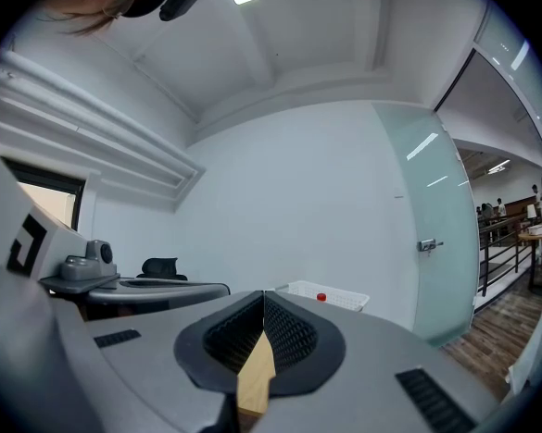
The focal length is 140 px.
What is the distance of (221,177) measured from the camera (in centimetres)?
140.0

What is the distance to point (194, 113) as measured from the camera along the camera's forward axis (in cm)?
177.8

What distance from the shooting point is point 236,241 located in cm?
125.1

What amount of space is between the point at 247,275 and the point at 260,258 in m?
0.200

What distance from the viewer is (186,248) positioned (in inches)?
55.35

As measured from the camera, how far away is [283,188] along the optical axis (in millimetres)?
1204

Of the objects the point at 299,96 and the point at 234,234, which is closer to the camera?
the point at 234,234

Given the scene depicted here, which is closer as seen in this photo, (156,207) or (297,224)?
(297,224)

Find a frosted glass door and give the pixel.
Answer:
(434,229)

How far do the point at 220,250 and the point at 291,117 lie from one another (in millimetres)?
1521

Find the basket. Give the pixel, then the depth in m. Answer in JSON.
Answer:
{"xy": [340, 299], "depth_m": 0.490}

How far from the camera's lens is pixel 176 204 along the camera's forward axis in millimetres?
1543

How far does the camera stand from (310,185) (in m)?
1.143

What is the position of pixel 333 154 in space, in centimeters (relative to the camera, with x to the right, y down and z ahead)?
(54.2, -53.9, 112.5)

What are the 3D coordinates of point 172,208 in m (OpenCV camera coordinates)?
(-1.213, -0.107, 1.521)

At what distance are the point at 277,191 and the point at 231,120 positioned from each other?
1.326 metres

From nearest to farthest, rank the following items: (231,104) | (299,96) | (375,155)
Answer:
(375,155), (299,96), (231,104)

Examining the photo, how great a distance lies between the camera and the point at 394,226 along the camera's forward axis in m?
0.915

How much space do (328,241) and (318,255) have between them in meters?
0.135
